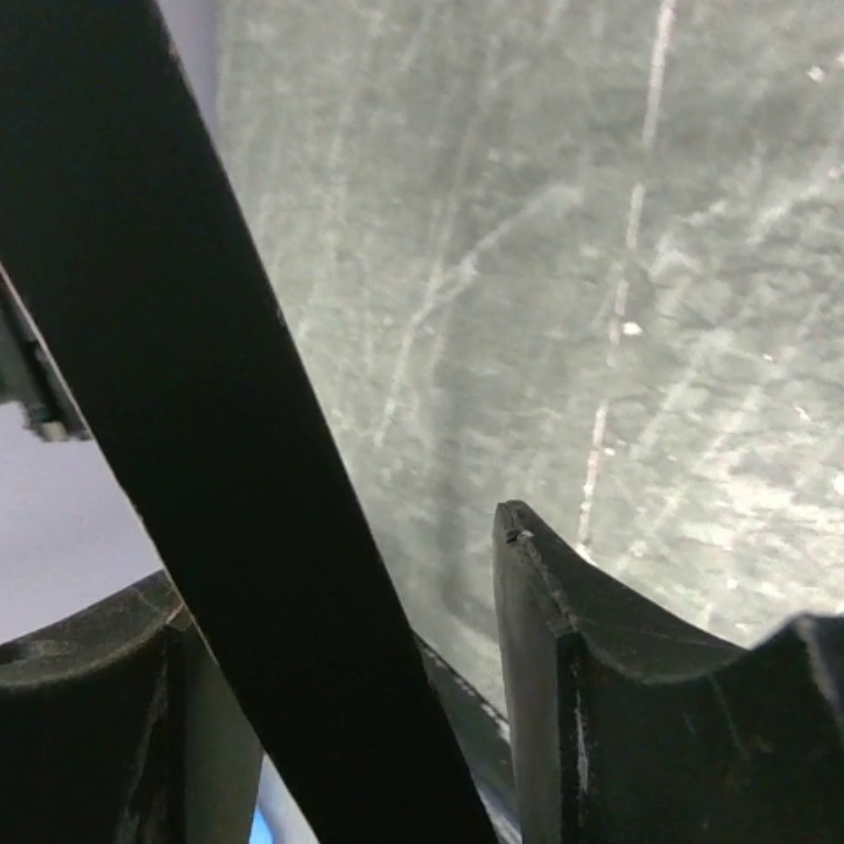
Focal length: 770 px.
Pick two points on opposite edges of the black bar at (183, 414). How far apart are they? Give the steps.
Real size ≈ 2.0 cm
Edge pixels: (107, 457), (295, 354)
Apparent size = √((295 − 107)² + (457 − 354)²) = 214 px
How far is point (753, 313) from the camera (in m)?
0.296
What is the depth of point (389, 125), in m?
0.480
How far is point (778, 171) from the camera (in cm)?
28.0
